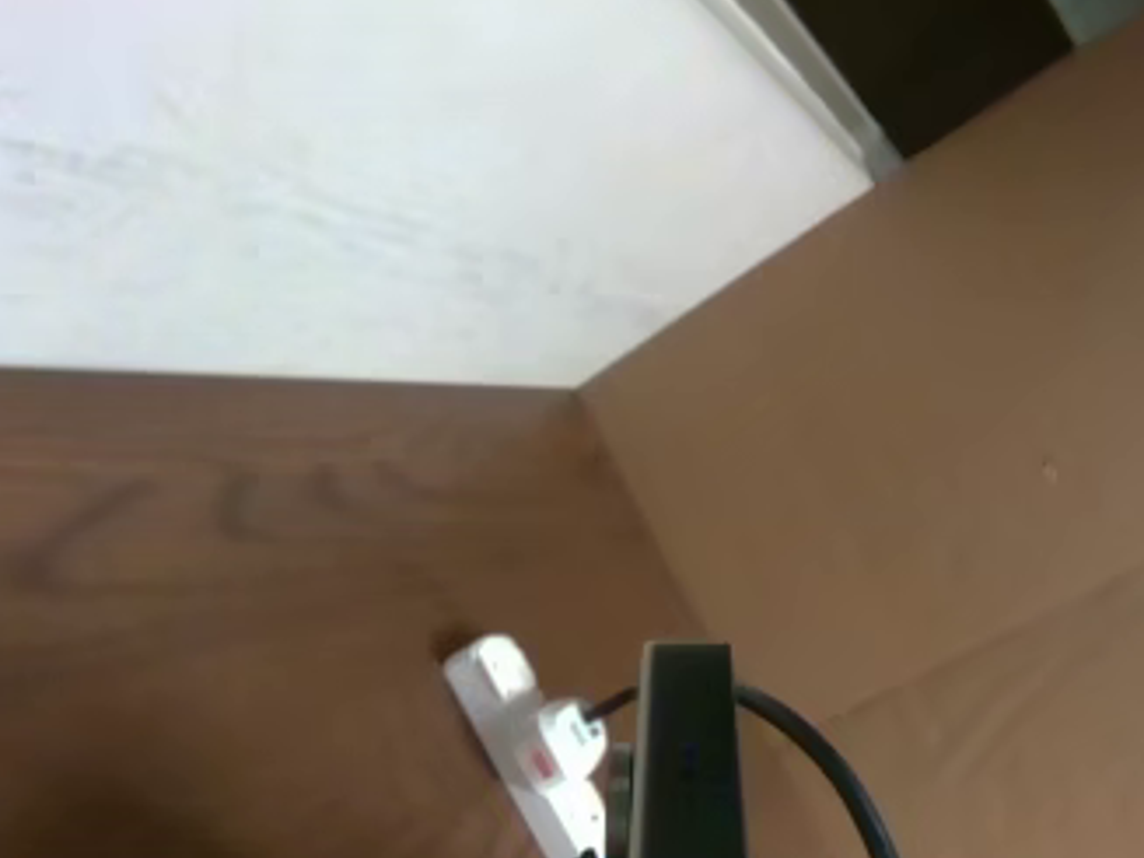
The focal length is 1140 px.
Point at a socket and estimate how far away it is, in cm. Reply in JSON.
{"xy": [523, 719], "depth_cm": 72.0}
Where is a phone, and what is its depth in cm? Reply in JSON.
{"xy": [680, 849], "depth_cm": 8.6}
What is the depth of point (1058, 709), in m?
1.025
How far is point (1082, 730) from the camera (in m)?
1.020
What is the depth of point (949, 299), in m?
1.027
